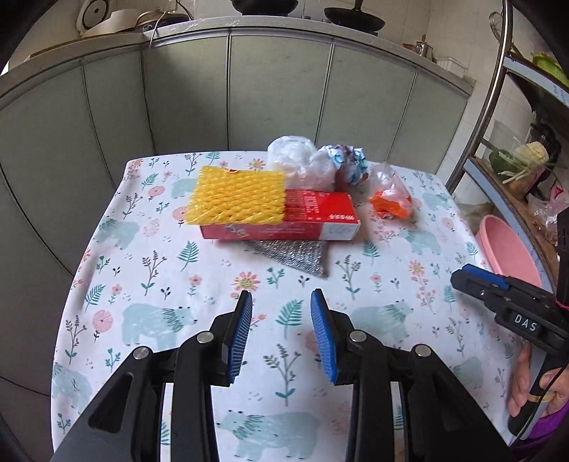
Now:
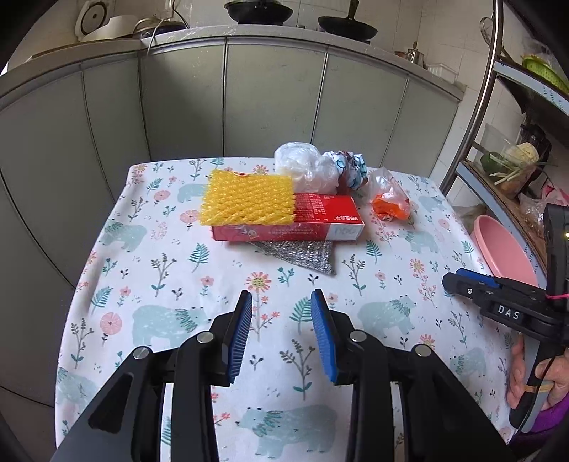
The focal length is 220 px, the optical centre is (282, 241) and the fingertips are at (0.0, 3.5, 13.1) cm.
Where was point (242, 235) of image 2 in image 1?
[232, 234]
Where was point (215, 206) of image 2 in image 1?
[201, 205]
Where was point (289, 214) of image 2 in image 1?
[277, 213]
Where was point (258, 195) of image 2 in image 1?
[246, 193]
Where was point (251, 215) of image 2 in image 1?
[239, 215]
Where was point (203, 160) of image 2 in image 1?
[199, 155]
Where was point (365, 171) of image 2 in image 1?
[366, 166]
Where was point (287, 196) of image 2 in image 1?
[277, 194]
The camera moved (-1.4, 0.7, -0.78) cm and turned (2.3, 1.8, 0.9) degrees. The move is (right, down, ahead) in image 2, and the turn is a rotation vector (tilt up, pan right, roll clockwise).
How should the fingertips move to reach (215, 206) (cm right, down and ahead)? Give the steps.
In image 1: (201, 205)
Lens distortion: small
With the camera's turn undone = (201, 205) rotated by (-2.3, -1.8, -0.9) degrees = (193, 215)
Disparity in x = 193 - 215 = -22 px
Pixels from centre = 193 - 282 = -89 px
Depth = (focal length * move right - pixels from centre * move ahead) / disparity = (220 * (-1.4) - (-89) * (-0.78)) / (-22) = (-308 - 69.42) / (-22) = -377.42 / (-22) = 17.2 cm
Right of the camera: about -5.5 cm
Down from the camera: about -2.8 cm
Offset = (right, down, depth) - fingertips = (-5.5, -2.8, 17.2) - (0.0, 3.5, 13.1) = (-5.5, -6.3, 4.1) cm
If I closed now, would that point be between the fingertips? no
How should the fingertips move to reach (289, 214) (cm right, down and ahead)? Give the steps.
In image 1: (277, 213)
Lens distortion: small
With the camera's turn undone = (277, 213) rotated by (-2.3, -1.8, -0.9) degrees = (270, 222)
Disparity in x = 270 - 289 = -19 px
Pixels from centre = 270 - 282 = -12 px
Depth = (focal length * move right - pixels from centre * move ahead) / disparity = (220 * (-1.4) - (-12) * (-0.78)) / (-19) = (-308 - 9.36) / (-19) = -317.36 / (-19) = 16.7 cm
Right of the camera = (x - centre x) * depth / focal length = (289 - 282) * 16.7 / 220 = 0.5 cm
Down from the camera = (y - centre y) * depth / focal length = (214 - 241) * 16.7 / 220 = -2.0 cm
Offset = (right, down, depth) - fingertips = (0.5, -2.0, 16.7) - (0.0, 3.5, 13.1) = (0.5, -5.5, 3.6) cm
If I closed now, would that point be between the fingertips? no
